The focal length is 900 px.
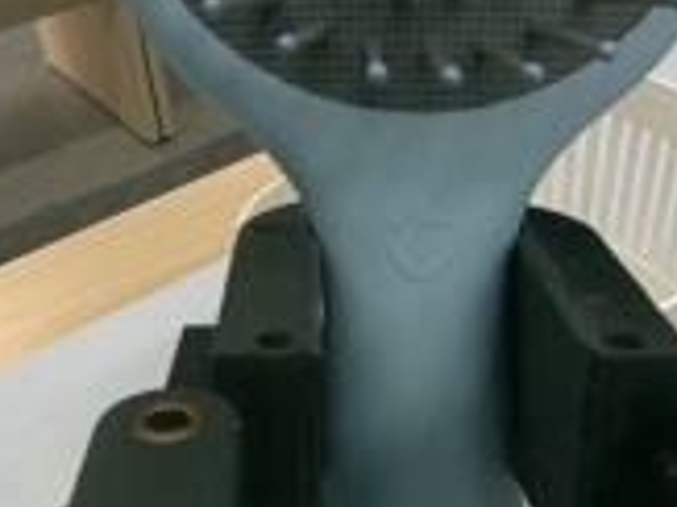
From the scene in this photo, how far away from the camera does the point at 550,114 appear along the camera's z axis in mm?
90

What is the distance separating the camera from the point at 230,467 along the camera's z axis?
2.61 inches

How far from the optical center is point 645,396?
76mm

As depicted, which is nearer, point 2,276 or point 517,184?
point 517,184

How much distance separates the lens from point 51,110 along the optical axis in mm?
2006

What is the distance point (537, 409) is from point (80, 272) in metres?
0.388

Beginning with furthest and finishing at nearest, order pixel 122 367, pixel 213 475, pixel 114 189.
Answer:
pixel 114 189 → pixel 122 367 → pixel 213 475

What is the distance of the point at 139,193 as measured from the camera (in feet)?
5.642

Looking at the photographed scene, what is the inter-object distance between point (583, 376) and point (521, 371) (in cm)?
1.8

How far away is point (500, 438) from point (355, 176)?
32mm

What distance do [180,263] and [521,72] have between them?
37.4 cm

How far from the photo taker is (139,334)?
1.236 ft

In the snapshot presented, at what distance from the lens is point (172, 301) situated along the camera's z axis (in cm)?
39.1

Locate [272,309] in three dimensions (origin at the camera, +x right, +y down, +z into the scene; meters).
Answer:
(-0.006, 0.005, 0.083)

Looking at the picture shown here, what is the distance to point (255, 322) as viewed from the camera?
0.081 m

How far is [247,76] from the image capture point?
91mm

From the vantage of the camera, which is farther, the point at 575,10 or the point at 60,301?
the point at 60,301

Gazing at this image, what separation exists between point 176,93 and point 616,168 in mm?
1803

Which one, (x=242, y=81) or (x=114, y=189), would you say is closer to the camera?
(x=242, y=81)

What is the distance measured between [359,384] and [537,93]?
0.035 metres

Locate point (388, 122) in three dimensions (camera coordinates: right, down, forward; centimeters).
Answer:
(0.5, -1.3, 9.0)

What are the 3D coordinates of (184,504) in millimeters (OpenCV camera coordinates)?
(-10, 17, 62)

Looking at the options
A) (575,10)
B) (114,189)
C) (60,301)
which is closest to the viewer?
(575,10)
